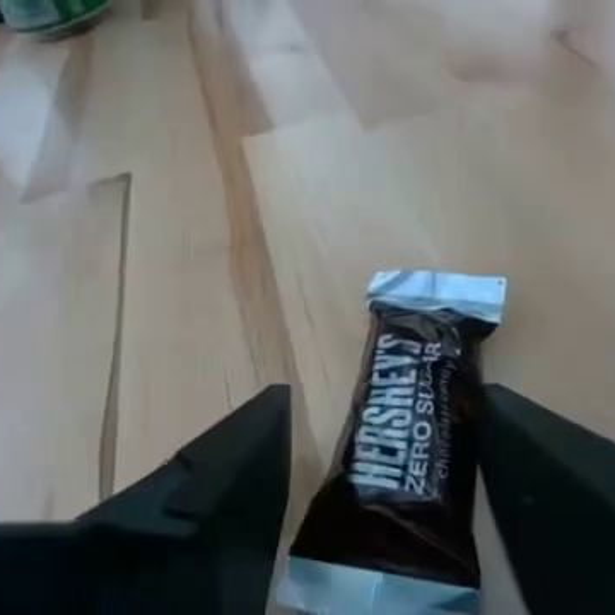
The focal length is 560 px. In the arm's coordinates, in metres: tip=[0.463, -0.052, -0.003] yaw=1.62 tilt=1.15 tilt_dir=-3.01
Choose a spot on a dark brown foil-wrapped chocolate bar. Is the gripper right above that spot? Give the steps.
Dark brown foil-wrapped chocolate bar: at (383, 554)
Spot straight below the gripper: (387, 409)
Error right in the picture ≈ -0.002 m
Error up in the picture ≈ -0.033 m
Picture right, in the arm's axes = (cos(yaw), sin(yaw)) = (cos(1.62), sin(1.62)) = (-0.049, 0.999)
Picture up, in the arm's axes = (-sin(yaw), cos(yaw)) = (-0.999, -0.049)
Move = error right × picture right + error up × picture up = -0.002 × (-0.049, 0.999) + (-0.033) × (-0.999, -0.049) = (0.033, 0.000) m
Target = tip + move = (0.463, -0.052) + (0.033, 0.000) = (0.496, -0.052) m
Distance to move = √(0.033² + 0.000²) = 0.033 m
Lined up (within 0.02 m)? 0.033 ≥ 0.02, so no
